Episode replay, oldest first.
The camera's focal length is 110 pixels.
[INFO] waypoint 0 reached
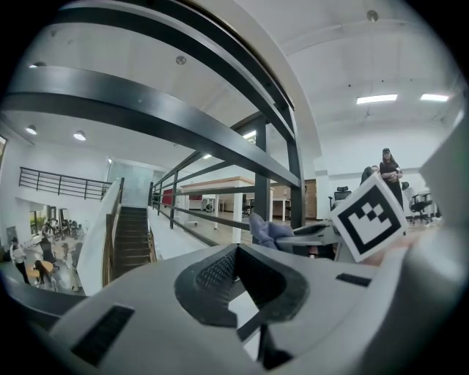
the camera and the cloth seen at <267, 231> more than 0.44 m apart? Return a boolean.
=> False
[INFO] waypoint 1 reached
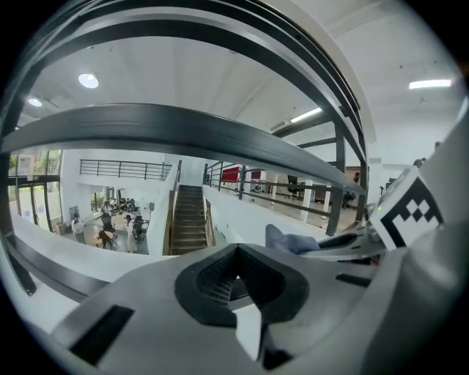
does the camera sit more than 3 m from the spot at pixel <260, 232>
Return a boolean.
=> False
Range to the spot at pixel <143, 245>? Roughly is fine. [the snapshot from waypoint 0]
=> Maybe 3.0 m.
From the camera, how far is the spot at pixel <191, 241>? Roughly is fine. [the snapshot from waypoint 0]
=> 1.1 m from the camera.
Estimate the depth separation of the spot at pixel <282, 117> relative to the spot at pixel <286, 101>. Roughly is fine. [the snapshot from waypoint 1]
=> Something like 1.0 m.
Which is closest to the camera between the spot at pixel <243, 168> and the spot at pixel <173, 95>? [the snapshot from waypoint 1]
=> The spot at pixel <243, 168> is nearer.
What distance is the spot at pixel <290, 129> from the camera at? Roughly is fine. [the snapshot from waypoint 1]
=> Roughly 1.0 m from the viewpoint.
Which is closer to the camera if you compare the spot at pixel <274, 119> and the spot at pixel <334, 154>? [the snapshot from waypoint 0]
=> Closer: the spot at pixel <274, 119>
